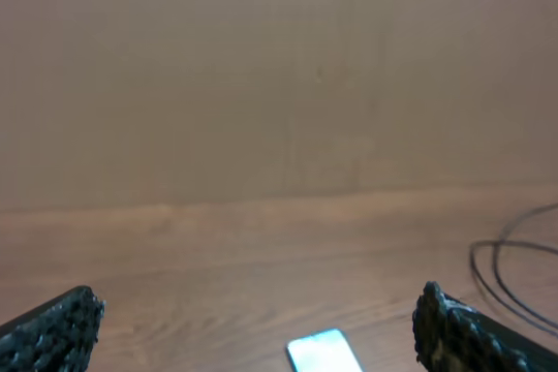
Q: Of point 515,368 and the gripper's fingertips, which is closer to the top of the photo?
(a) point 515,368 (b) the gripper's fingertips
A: b
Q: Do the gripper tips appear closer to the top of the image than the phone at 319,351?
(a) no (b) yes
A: b
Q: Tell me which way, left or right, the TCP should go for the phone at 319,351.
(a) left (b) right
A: b
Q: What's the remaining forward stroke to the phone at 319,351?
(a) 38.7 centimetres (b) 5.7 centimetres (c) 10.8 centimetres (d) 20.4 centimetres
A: d
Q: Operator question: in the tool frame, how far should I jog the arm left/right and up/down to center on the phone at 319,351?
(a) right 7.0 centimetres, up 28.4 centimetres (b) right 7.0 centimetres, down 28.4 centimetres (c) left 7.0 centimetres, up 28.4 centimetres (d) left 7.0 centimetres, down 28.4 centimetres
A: b
